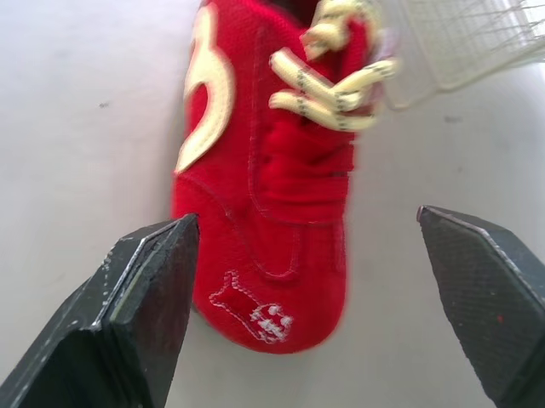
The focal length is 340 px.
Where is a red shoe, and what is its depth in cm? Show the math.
Position in the image: (272, 195)
Edges: (179, 154), (349, 181)
Apparent span = √((349 − 179)² + (181 − 154)²) = 172 px
Physical span ≈ 7.0 cm
Depth = focal length × physical span ÷ apparent span = 340 × 7.0 ÷ 172 = 13.8 cm
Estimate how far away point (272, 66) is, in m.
0.123
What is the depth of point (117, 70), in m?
0.141
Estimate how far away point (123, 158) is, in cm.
13.4
